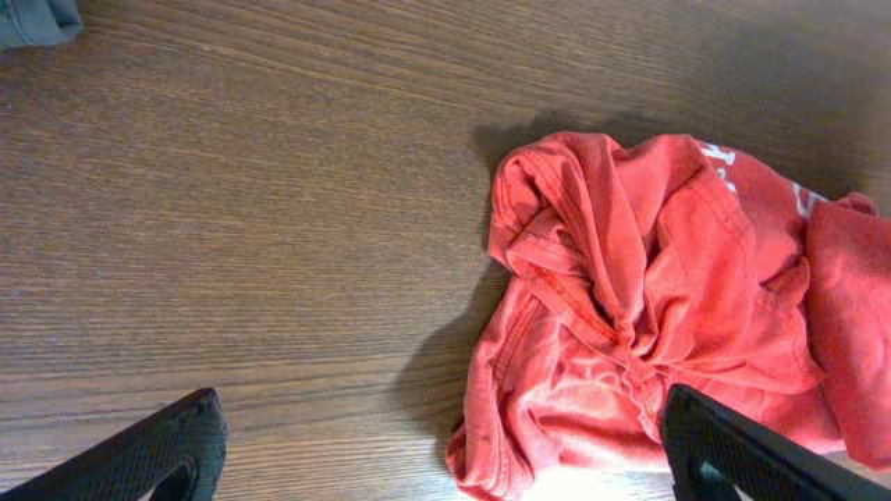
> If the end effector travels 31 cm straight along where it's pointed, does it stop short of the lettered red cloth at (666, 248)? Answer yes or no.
No.
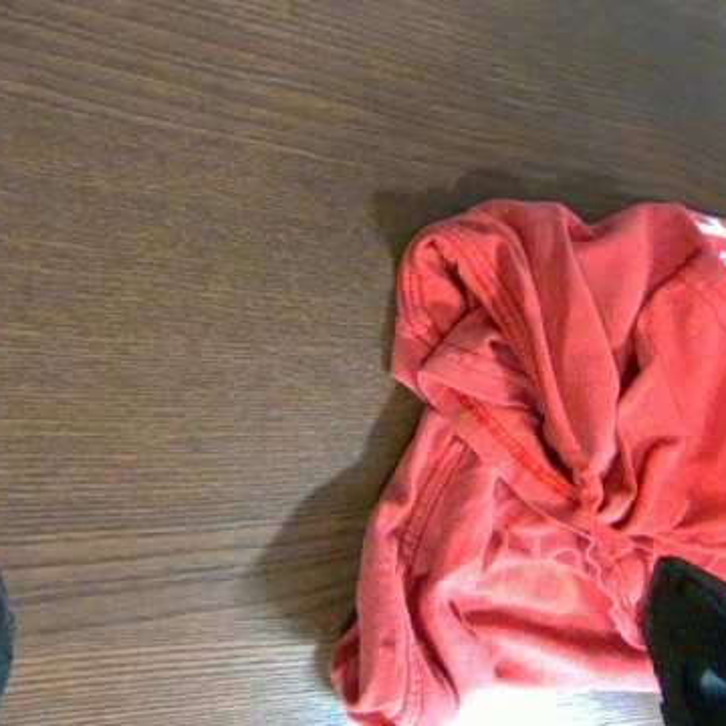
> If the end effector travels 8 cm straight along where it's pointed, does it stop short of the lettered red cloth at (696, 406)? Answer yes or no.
Yes.
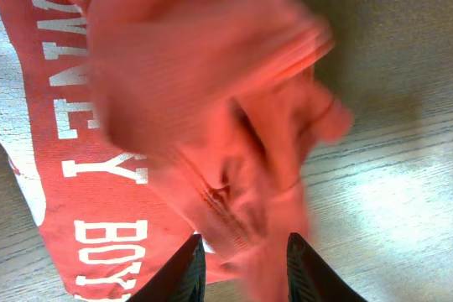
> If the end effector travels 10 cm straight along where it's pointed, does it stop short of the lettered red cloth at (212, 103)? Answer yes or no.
No.
